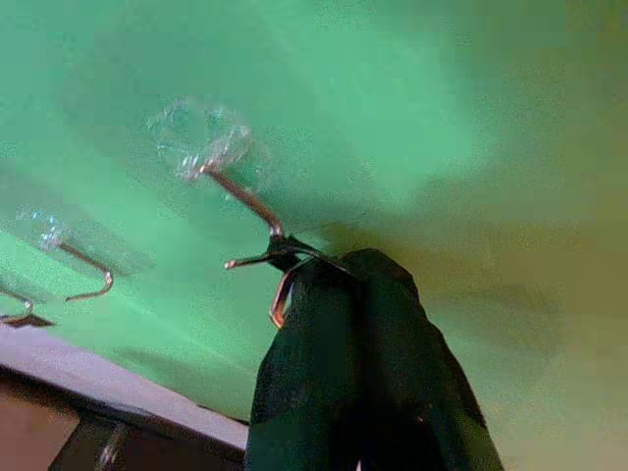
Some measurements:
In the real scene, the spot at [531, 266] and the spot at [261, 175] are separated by 0.06 m, point to point.
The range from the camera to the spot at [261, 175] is 0.09 m.
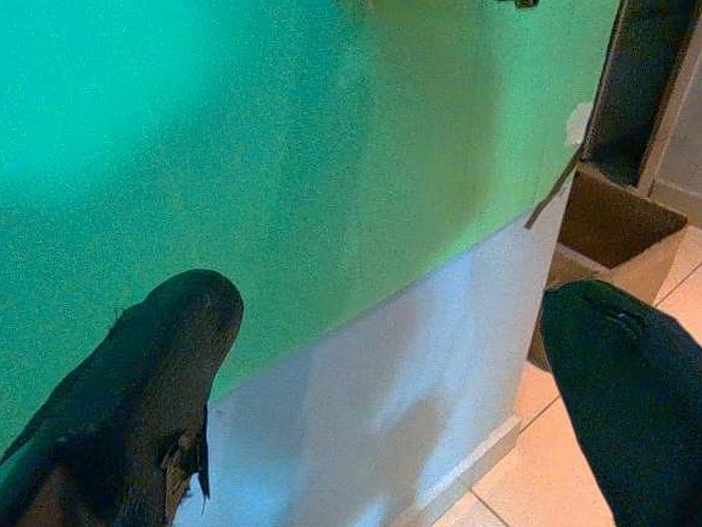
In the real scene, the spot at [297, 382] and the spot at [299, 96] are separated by 0.23 m, point to point.
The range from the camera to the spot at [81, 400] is 0.06 m.
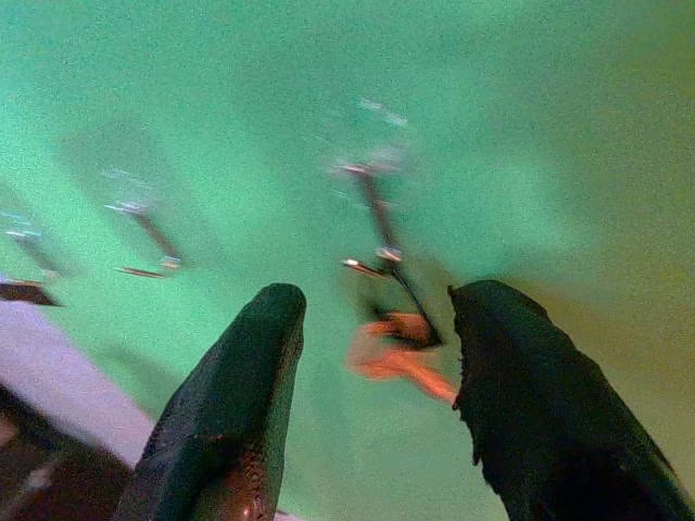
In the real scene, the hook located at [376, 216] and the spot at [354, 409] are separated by 0.10 m, point to point.
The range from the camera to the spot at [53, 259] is 0.23 m.
